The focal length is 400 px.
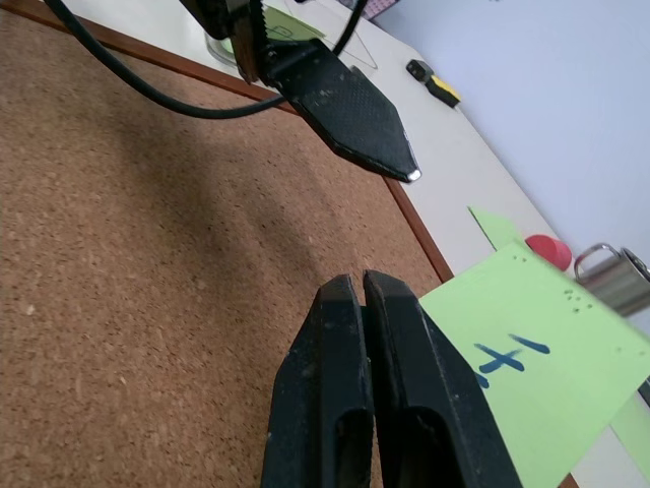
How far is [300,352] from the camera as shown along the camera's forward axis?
0.232ft

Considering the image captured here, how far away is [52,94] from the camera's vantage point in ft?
0.60

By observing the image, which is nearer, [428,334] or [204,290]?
[428,334]

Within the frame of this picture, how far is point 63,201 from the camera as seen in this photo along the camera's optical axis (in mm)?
153

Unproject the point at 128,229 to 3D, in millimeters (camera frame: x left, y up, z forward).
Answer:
(77, 6, 160)

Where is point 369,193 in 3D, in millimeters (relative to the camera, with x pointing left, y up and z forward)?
(-38, 39, 303)

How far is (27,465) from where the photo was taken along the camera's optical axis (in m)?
0.10

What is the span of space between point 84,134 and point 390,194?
219 mm

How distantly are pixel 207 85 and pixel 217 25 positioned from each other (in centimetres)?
14.1

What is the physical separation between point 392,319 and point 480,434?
0.077 ft

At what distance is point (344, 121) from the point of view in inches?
5.45

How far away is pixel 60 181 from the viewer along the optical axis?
15.8cm

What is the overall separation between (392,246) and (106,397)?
0.20 metres

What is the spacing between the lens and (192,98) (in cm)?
24.9

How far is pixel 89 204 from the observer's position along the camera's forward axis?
0.520 feet

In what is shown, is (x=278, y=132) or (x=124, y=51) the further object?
(x=278, y=132)

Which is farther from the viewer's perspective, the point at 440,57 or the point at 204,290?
the point at 440,57
